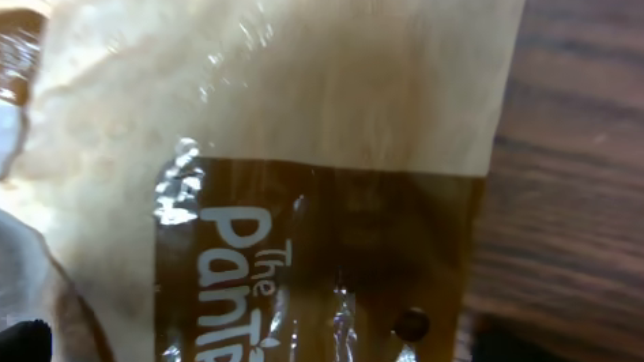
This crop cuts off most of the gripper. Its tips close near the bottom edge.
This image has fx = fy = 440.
Is the bag near (243, 181) positioned less than 2 cm from the arm's fingertips? Answer yes or no. Answer: No.
